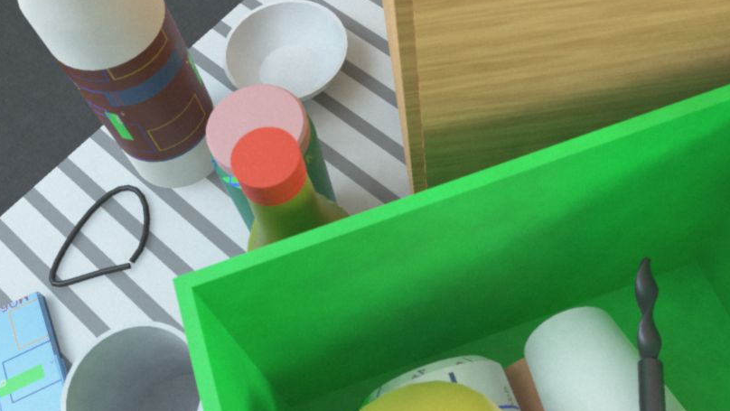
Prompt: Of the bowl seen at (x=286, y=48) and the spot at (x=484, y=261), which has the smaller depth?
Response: The spot at (x=484, y=261).

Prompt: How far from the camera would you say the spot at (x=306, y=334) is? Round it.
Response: Approx. 41 centimeters.

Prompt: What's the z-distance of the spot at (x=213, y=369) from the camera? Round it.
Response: Approx. 31 centimeters.

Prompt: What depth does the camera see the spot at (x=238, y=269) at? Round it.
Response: Approx. 33 centimeters.

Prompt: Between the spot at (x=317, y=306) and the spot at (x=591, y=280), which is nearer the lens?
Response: The spot at (x=317, y=306).

